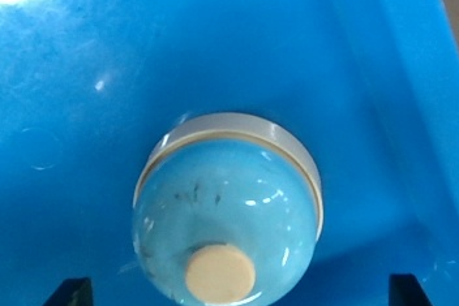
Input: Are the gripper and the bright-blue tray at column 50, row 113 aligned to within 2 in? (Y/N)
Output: N
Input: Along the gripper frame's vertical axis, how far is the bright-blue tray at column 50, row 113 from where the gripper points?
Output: Up by 55 mm.
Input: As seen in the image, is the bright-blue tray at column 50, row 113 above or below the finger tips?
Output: Above.
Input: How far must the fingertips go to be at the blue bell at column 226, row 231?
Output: 35 mm.
